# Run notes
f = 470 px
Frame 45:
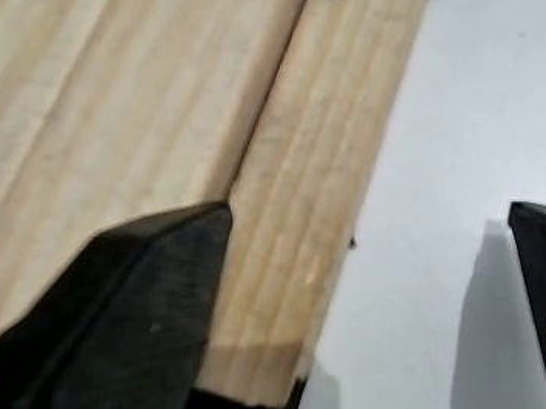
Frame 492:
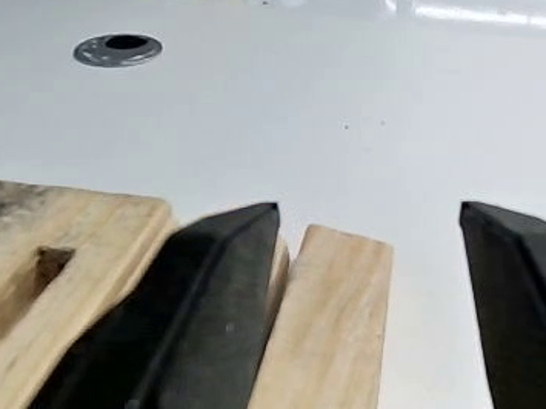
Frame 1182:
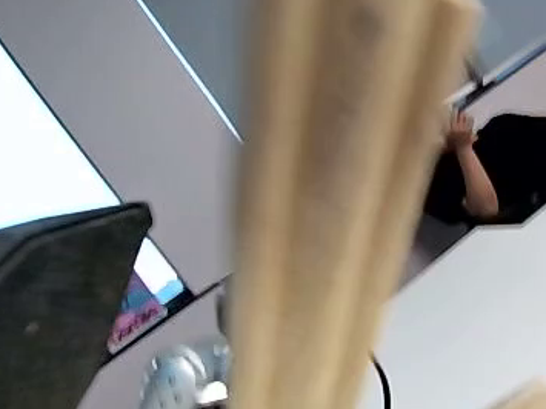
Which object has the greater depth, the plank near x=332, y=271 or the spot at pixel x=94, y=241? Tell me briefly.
I think the plank near x=332, y=271.

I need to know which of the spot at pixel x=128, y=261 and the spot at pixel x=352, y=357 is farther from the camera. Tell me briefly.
The spot at pixel x=352, y=357 is more distant.

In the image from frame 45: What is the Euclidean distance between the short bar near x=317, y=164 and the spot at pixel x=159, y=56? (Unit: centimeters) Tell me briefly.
Looks like 4.4 centimetres.

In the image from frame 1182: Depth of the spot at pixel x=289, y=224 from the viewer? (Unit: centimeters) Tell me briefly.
Estimated at 10.6 centimetres.

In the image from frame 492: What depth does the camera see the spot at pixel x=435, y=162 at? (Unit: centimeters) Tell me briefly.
Roughly 25.2 centimetres.

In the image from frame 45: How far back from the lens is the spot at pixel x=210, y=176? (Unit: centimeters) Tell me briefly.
Looks like 10.5 centimetres.

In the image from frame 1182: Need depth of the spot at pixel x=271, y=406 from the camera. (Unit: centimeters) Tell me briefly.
14.1 centimetres.

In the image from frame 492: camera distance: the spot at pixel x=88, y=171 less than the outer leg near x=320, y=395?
no

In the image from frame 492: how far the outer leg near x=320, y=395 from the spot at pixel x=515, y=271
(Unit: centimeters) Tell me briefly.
It comes to 7.6 centimetres.

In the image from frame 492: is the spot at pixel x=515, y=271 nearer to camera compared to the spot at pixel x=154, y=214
yes

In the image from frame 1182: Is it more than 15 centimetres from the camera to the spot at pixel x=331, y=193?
no

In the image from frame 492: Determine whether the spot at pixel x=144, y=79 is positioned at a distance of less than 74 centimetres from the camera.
yes

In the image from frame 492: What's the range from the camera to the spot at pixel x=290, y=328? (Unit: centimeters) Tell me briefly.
I'd estimate 14.1 centimetres.

